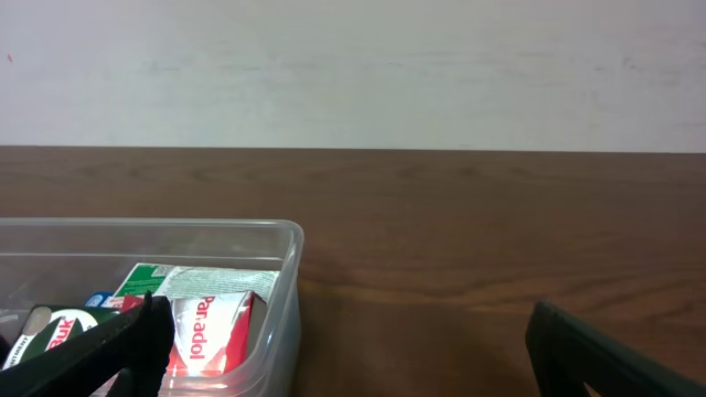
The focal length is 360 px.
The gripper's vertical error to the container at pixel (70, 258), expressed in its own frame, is 4 inches down.
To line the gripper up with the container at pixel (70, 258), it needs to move 10 inches left.
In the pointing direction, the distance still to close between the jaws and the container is 7 inches.
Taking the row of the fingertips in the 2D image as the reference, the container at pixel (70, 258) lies above it.
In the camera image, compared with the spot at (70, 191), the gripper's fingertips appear lower.
